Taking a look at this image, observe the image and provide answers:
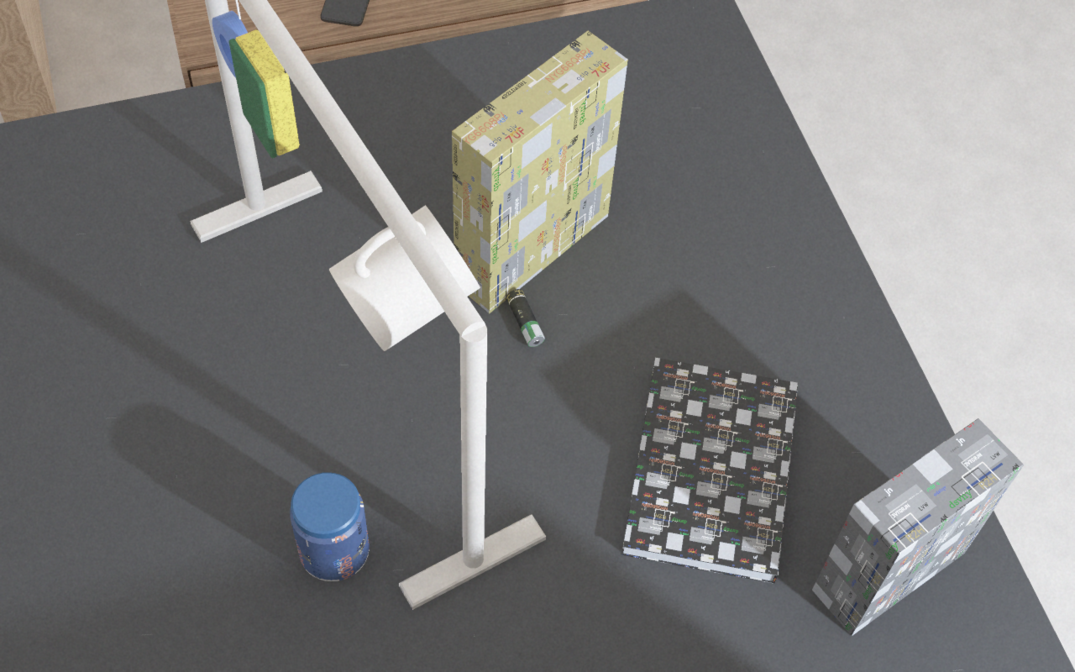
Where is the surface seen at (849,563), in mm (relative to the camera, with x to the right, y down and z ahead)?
(307, 223, 1450)

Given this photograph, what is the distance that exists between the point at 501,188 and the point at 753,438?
1.285ft

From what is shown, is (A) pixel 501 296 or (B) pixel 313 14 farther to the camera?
(B) pixel 313 14

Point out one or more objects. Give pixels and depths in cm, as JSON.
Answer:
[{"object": "sponge", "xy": [264, 93], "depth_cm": 137.2}, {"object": "battery", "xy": [525, 317], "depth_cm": 170.2}]

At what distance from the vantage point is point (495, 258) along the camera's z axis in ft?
5.396

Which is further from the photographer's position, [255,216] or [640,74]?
[640,74]

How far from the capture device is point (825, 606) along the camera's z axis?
5.069 feet

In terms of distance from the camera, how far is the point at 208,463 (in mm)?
1609

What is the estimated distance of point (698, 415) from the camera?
5.378ft

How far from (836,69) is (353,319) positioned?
1.795 meters

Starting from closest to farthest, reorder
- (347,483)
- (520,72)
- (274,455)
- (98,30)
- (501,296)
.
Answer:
(347,483) → (274,455) → (501,296) → (520,72) → (98,30)

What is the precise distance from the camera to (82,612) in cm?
151.1

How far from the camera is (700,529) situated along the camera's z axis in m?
1.564

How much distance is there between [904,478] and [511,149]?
0.508m

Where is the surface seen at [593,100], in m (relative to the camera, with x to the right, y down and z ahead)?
(0.060, -0.252, 1.579)

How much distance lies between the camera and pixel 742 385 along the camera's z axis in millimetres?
1662

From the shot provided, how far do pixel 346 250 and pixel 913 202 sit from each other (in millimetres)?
1591

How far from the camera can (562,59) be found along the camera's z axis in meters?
1.574
